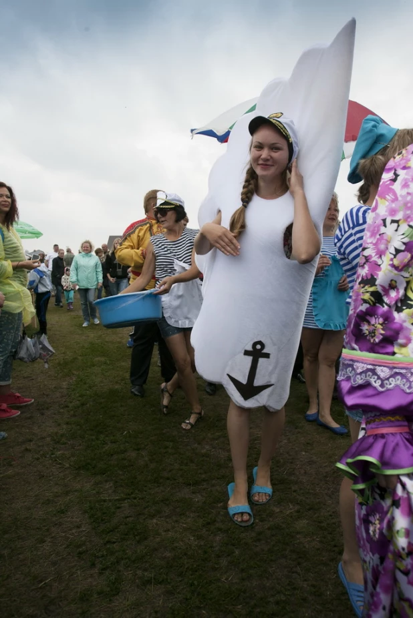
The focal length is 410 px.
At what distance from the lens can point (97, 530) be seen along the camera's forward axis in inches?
83.2

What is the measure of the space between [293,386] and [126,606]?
3.29 metres

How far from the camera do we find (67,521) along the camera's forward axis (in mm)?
2189

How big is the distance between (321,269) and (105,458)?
2164 millimetres

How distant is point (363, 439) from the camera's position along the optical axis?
3.45 feet

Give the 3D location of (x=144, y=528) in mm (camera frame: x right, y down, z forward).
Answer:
(-321, 1140, 2123)

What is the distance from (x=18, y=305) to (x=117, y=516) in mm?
2076

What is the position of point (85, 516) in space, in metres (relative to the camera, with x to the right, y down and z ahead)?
(-0.66, 1.13, 2.23)

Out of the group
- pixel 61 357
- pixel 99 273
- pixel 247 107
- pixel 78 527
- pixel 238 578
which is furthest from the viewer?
pixel 99 273

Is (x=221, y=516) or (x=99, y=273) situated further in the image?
(x=99, y=273)

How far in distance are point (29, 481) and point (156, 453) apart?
0.83m

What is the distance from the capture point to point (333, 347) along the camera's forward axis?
133 inches

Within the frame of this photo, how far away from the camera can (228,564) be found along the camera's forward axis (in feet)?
6.13

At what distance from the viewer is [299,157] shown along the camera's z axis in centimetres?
194

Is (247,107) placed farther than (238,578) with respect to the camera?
Yes

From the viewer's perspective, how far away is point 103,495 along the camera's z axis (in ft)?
7.94

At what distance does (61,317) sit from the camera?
10.7 metres

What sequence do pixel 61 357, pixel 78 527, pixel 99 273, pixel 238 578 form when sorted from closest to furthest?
pixel 238 578, pixel 78 527, pixel 61 357, pixel 99 273

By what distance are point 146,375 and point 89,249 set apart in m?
5.67

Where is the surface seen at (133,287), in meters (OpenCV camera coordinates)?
(-0.61, -0.18, 3.39)

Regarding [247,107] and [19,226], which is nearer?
[247,107]

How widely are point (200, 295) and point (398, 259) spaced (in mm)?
2664

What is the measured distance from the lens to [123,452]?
296 centimetres
